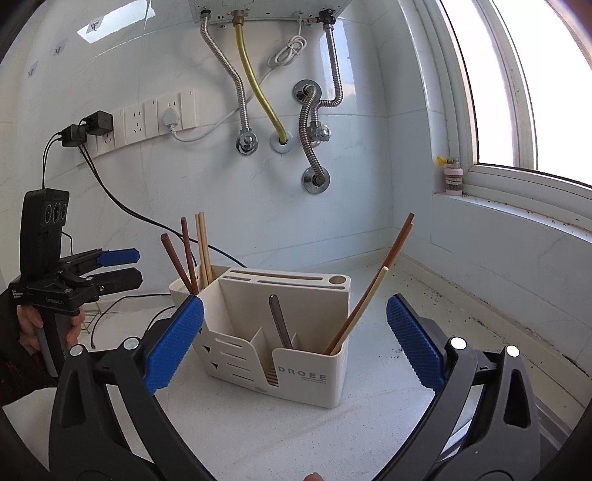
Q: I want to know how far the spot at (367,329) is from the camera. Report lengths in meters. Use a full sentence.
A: The spot at (367,329) lies at roughly 0.370 meters from the camera.
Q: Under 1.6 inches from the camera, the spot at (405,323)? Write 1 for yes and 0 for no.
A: 0
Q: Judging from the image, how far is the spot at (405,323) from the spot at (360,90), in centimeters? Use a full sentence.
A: A straight line from the spot at (405,323) to the spot at (360,90) would be 55.9 centimeters long.
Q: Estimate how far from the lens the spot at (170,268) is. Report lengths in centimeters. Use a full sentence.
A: The camera sees the spot at (170,268) at a depth of 48.5 centimeters.
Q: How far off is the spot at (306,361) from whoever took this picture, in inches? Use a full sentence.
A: The spot at (306,361) appears at a camera distance of 8.0 inches.
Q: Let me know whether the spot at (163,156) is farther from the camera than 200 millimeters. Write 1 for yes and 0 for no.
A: 1
